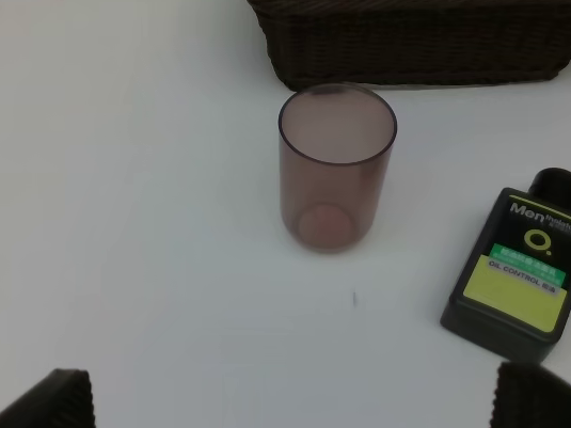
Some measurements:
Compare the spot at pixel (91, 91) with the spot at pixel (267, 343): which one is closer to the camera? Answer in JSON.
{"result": "spot at pixel (267, 343)"}
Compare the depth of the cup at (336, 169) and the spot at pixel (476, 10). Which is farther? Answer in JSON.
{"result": "spot at pixel (476, 10)"}
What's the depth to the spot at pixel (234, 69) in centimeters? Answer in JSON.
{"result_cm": 57.4}
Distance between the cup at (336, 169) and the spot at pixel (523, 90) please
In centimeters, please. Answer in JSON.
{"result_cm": 26.9}
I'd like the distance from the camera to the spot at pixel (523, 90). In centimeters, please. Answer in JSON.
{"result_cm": 56.0}
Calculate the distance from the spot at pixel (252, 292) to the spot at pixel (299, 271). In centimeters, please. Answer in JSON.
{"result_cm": 3.6}
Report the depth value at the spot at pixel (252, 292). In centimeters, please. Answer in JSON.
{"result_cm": 43.1}
